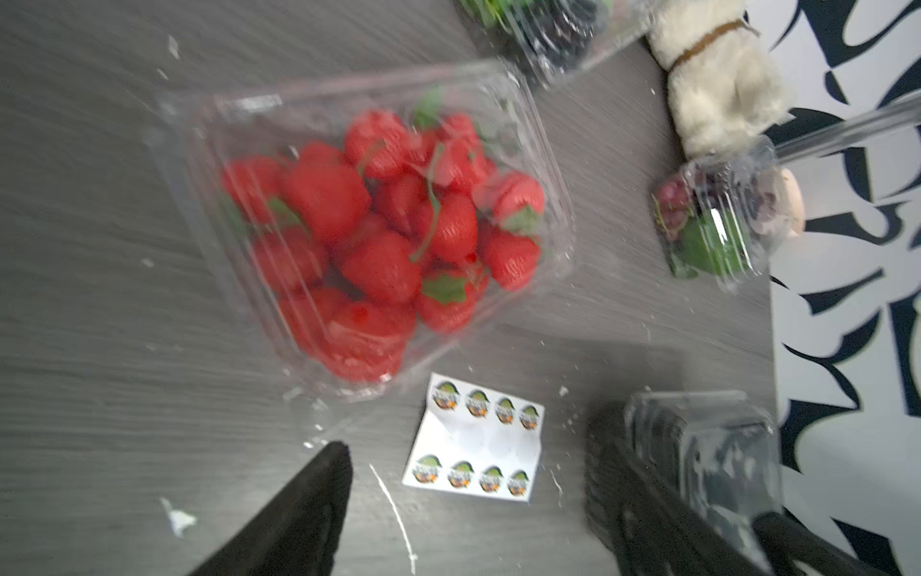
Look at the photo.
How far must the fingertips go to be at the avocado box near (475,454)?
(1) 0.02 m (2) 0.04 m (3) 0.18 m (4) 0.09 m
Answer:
(3)
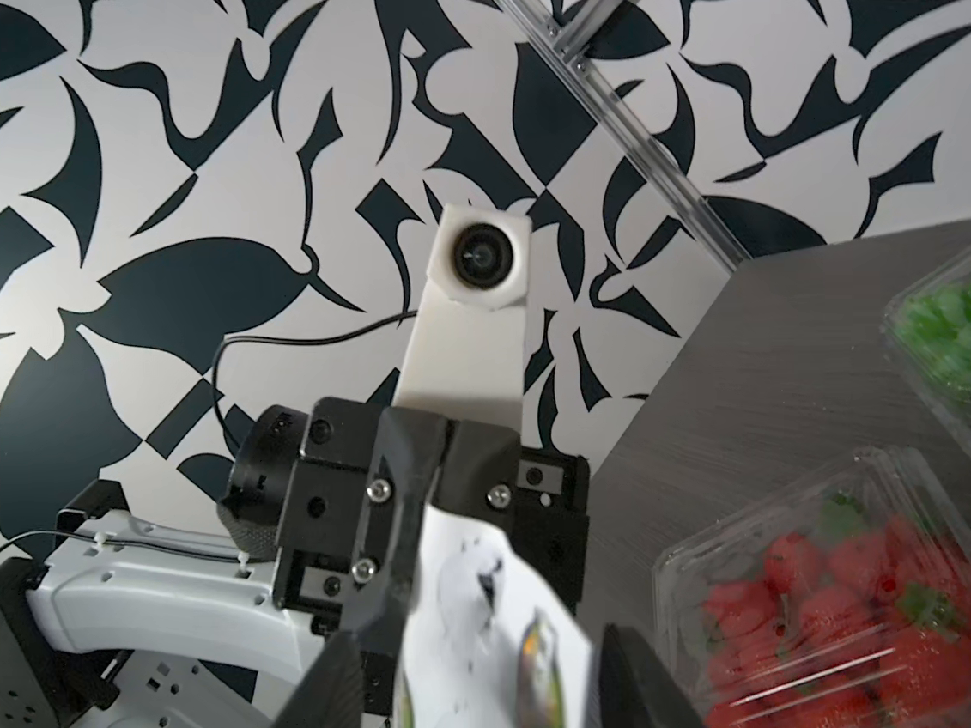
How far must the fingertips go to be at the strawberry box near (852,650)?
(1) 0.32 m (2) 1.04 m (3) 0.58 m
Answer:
(1)
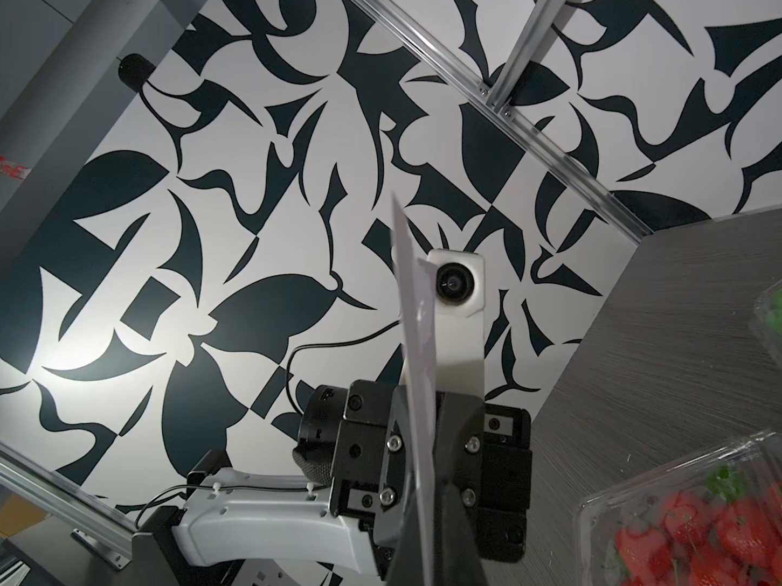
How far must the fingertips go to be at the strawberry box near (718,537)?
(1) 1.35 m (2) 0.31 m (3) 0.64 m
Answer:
(2)
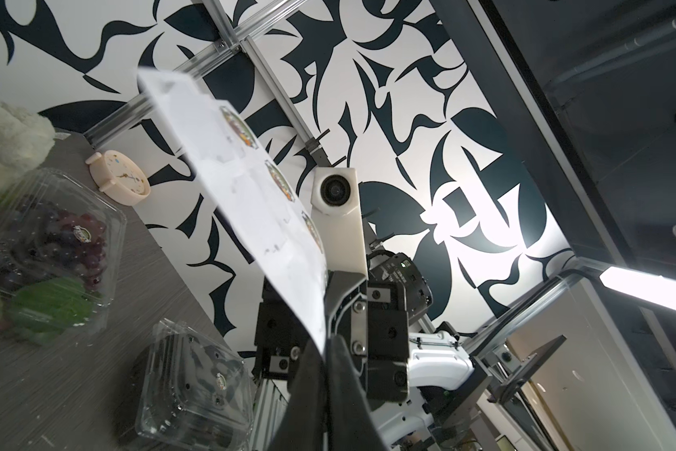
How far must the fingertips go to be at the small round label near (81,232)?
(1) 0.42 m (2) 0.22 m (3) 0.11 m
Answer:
(1)
